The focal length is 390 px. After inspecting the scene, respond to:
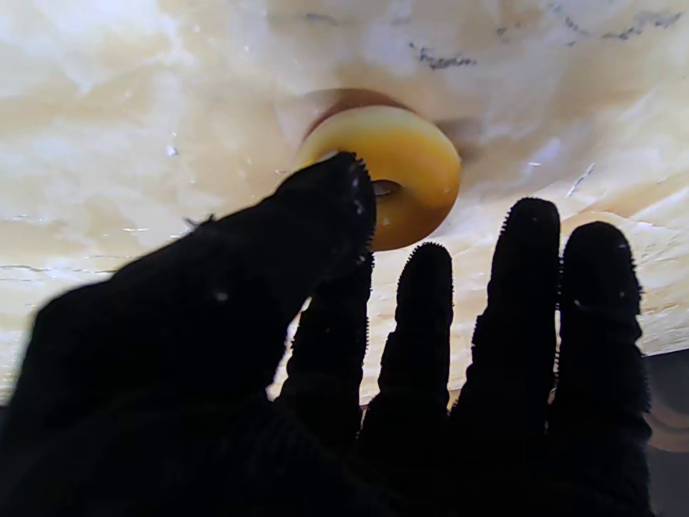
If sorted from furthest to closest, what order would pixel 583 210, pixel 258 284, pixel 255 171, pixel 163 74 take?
1. pixel 583 210
2. pixel 255 171
3. pixel 163 74
4. pixel 258 284

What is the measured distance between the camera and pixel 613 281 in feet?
0.30

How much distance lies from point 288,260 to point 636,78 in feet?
0.34

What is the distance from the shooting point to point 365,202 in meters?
0.09

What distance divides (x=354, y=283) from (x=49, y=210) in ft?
0.31

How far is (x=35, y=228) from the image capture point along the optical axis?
13.3 centimetres

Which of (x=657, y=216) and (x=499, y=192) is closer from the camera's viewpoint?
(x=499, y=192)

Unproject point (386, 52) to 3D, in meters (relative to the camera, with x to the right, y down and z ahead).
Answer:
(0.010, -0.046, 0.088)

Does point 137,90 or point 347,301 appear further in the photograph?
point 347,301

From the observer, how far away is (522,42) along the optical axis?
87mm

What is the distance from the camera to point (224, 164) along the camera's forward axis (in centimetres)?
11.4

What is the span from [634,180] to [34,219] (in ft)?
0.68

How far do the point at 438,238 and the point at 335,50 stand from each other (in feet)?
0.31

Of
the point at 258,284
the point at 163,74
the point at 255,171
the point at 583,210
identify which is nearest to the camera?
the point at 258,284

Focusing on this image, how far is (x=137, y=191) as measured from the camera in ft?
0.40

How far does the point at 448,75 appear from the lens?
9.4 cm

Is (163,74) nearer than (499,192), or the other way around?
(163,74)

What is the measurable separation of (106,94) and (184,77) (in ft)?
0.06

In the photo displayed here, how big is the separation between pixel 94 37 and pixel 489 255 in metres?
0.16

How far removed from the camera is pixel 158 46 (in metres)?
0.08

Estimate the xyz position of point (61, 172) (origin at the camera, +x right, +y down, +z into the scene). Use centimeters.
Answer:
(-7.5, -2.3, 11.2)

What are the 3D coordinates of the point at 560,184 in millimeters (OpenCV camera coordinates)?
(80, -27, 137)

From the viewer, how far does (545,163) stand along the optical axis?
4.97 inches
